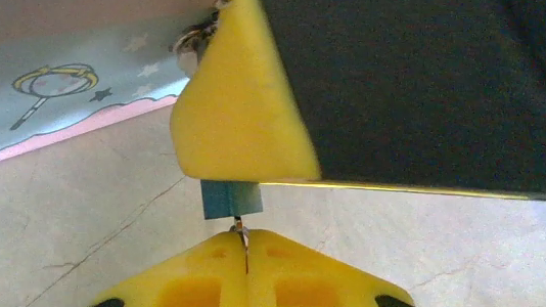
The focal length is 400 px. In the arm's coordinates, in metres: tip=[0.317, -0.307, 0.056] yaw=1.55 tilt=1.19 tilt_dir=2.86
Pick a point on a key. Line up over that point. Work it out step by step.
Key: pixel (241, 232)
Where the gripper would land: (248, 254)
Gap right in the image ≈ -0.005 m
Gap up in the image ≈ 0.003 m
Image right, in the arm's axes = (cos(yaw), sin(yaw)) = (cos(1.55), sin(1.55)) = (0.021, 1.000)
Image up, in the arm's axes = (-sin(yaw), cos(yaw)) = (-1.000, 0.021)
Move = gap right × image right + gap up × image up = -0.005 × (0.021, 1.000) + 0.003 × (-1.000, 0.021) = (-0.003, -0.005) m
Goal = tip + move = (0.317, -0.307) + (-0.003, -0.005) = (0.314, -0.312) m
Distance to move = √((-0.003)² + (-0.005)²) = 0.006 m
Lined up to begin with (within 0.02 m)? 0.006 < 0.02, so yes
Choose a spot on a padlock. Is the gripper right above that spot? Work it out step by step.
Padlock: pixel (191, 48)
Where the gripper would land: (248, 254)
Gap right in the image ≈ -0.023 m
Gap up in the image ≈ 0.049 m
Image right, in the arm's axes = (cos(yaw), sin(yaw)) = (cos(1.55), sin(1.55)) = (0.021, 1.000)
Image up, in the arm's axes = (-sin(yaw), cos(yaw)) = (-1.000, 0.021)
Move = gap right × image right + gap up × image up = -0.023 × (0.021, 1.000) + 0.049 × (-1.000, 0.021) = (-0.049, -0.022) m
Goal = tip + move = (0.317, -0.307) + (-0.049, -0.022) = (0.268, -0.329) m
Distance to move = √((-0.049)² + (-0.022)²) = 0.054 m
Lined up (within 0.02 m)? 0.054 ≥ 0.02, so no
